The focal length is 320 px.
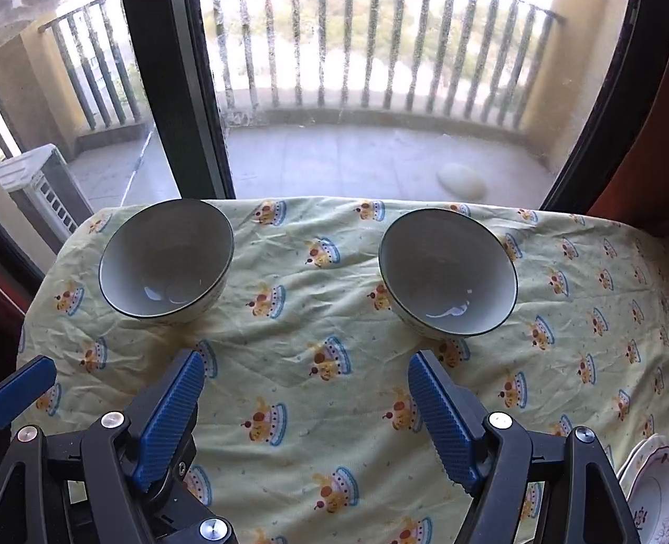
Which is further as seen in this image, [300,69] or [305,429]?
[300,69]

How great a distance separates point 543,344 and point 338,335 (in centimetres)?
22.7

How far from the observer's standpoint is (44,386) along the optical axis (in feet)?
0.367

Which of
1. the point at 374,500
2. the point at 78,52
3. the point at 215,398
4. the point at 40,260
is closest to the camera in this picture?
the point at 374,500

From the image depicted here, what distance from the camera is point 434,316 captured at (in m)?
0.279

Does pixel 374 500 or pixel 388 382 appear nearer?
pixel 374 500

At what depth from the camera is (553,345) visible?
29.4 cm

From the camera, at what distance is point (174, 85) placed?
0.358m

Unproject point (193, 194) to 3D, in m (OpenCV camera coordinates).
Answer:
(-0.248, -0.139, 0.523)

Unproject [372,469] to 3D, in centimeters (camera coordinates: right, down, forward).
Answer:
(3.3, 15.5, 22.1)

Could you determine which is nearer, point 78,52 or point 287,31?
point 287,31

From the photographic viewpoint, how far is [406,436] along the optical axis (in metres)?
0.239

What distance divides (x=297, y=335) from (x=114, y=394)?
186mm

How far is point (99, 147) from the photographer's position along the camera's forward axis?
64.72 inches

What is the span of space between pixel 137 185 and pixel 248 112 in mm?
1312

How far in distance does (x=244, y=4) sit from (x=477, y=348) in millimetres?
526

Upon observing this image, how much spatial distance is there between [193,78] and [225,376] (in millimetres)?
404

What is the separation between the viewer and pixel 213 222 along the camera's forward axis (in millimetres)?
276

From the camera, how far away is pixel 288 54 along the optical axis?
415 millimetres

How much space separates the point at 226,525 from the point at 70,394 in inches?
11.50

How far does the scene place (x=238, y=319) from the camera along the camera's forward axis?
0.291 m

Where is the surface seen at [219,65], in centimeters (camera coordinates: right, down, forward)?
(-17.1, -32.1, 40.5)

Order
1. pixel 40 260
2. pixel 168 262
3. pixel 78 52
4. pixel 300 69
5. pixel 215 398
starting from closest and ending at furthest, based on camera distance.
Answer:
pixel 215 398 → pixel 168 262 → pixel 300 69 → pixel 40 260 → pixel 78 52
